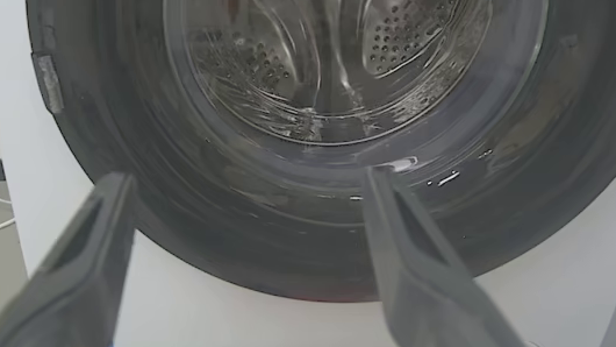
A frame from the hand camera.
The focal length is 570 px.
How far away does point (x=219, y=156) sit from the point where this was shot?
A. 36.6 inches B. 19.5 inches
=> B
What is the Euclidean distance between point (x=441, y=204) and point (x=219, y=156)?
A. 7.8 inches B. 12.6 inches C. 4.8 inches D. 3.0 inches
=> A
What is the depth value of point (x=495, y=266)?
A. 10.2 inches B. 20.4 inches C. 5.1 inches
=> B
